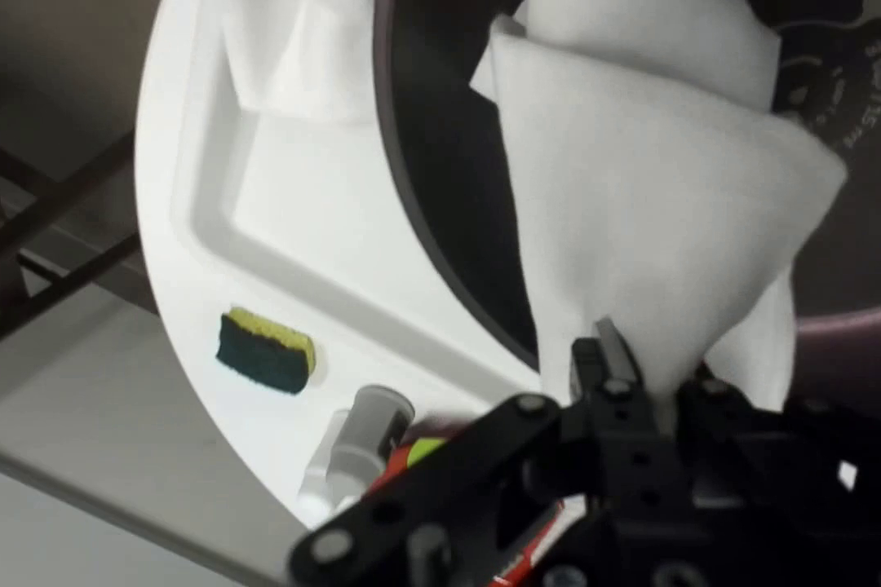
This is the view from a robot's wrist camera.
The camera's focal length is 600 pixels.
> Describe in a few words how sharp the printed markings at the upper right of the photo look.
Blurry and hard to read
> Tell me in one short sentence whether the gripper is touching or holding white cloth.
Yes, the gripper is at the white cloth.
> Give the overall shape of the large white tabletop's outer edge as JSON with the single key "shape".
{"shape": "round"}
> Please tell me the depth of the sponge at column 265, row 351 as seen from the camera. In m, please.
Roughly 0.41 m.
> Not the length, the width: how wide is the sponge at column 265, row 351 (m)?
Roughly 0.07 m.
